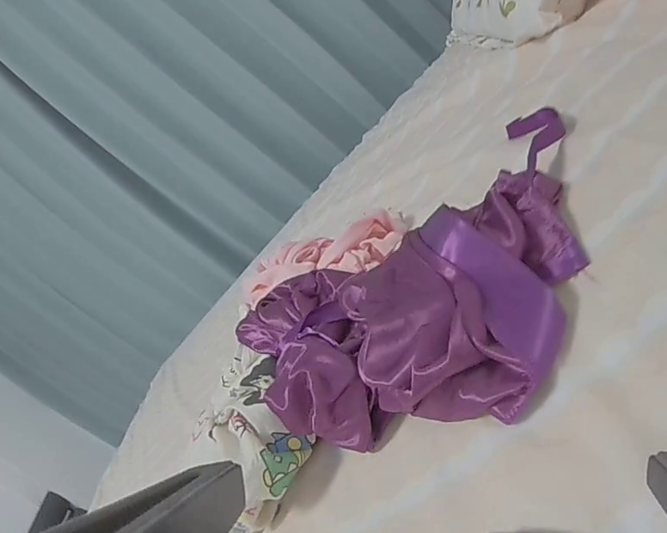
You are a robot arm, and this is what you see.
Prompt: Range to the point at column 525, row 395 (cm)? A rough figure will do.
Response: 20cm.

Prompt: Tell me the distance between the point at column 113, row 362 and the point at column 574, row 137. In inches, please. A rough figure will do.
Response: 97in.

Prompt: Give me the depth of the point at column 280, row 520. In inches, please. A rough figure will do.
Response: 14in.

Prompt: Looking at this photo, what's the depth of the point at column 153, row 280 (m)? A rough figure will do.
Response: 1.98m.

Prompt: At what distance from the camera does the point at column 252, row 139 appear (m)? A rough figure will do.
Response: 1.61m.

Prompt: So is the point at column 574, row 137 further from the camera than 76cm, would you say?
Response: No.

